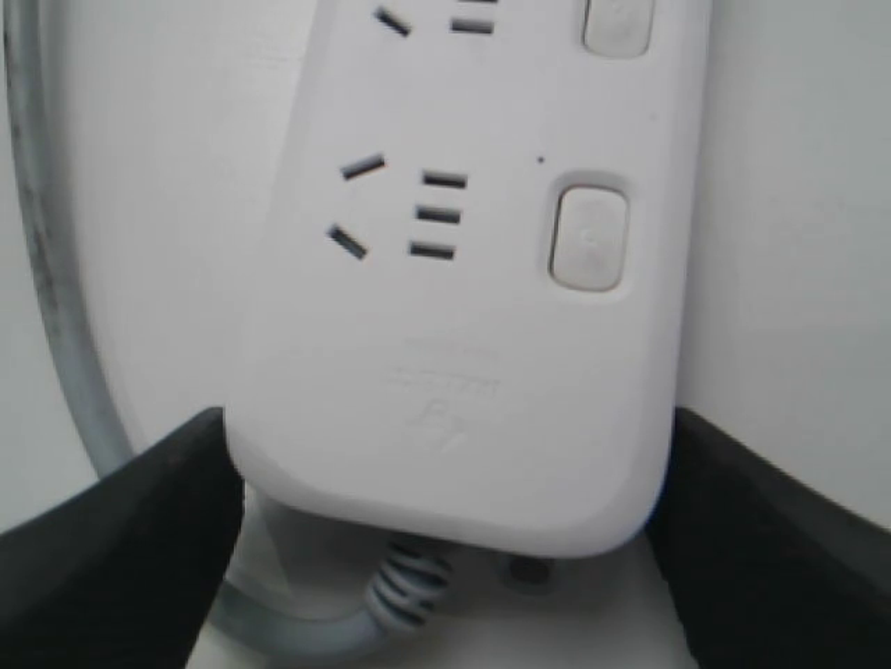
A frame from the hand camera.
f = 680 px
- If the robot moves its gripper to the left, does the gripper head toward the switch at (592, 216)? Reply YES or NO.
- NO
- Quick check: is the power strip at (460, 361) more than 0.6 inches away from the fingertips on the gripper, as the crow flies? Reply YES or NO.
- YES
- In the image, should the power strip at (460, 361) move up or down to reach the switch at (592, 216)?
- Up
